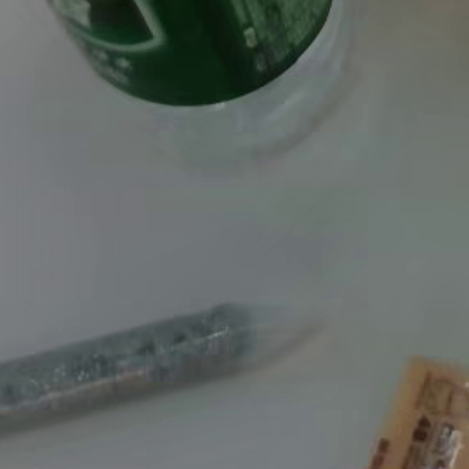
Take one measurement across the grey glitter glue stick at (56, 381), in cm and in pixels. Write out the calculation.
Physical size ≈ 1.5 cm
Endpoints: (48, 351), (66, 418)
Size in pixels = √((66 − 48)² + (418 − 351)²) = 69 px
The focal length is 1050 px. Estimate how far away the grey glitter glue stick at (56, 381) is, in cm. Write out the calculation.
Distance = focal length × physical size ÷ size in pixels = 1050 × 1.5 ÷ 69 = 22.8 cm
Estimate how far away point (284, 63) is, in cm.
21.8
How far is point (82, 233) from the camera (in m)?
0.247
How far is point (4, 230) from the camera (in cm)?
25.0
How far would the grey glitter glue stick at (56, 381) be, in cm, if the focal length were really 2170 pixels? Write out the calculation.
Distance = focal length × physical size ÷ size in pixels = 2170 × 1.5 ÷ 69 = 47.2 cm
